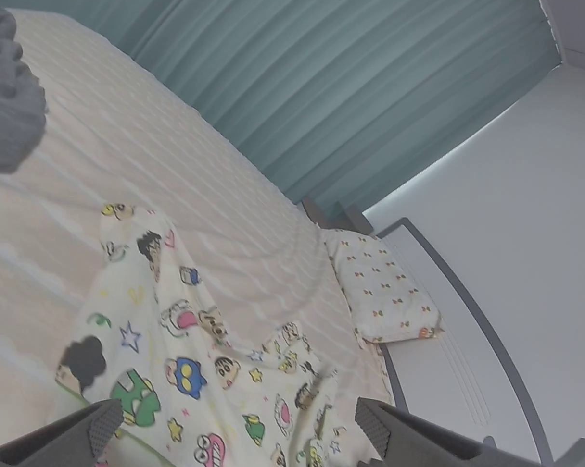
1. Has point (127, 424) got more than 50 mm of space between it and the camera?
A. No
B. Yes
B
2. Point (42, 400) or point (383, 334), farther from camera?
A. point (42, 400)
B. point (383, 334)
B
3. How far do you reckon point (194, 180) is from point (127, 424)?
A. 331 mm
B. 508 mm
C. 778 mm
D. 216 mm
B
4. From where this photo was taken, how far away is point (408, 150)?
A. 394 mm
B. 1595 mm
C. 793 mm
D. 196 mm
B
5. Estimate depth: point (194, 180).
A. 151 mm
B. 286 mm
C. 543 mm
C
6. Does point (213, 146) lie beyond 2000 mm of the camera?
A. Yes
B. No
B
